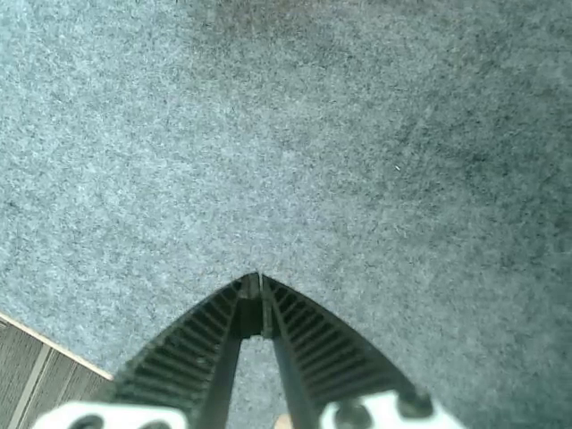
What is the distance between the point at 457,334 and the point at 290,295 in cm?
17.7

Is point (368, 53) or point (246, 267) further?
point (246, 267)

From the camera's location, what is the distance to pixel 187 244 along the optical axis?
0.881 feet

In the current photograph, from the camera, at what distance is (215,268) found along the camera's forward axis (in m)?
0.27

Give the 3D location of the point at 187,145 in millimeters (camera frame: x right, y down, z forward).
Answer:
(-63, -45, 260)

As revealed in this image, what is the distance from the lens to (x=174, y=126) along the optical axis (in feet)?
0.85

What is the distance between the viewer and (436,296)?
0.25m

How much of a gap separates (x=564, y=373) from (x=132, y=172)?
0.30 meters

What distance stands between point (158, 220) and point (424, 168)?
17.3cm

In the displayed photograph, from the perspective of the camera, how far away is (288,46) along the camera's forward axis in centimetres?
24.4

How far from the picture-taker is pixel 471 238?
0.24m

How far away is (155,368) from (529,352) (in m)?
0.24

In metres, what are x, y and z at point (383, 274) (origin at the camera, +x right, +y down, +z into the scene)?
(0.062, 0.037, 0.253)

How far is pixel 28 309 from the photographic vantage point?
288 mm

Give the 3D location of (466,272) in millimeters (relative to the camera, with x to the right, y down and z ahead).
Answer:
(110, 34, 246)

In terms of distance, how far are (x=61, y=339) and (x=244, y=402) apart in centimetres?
13.8

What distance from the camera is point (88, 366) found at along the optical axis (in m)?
0.29

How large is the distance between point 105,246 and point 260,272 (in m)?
0.11

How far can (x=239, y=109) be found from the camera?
0.829ft

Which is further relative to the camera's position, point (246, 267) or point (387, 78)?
point (246, 267)

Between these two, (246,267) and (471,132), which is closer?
(471,132)
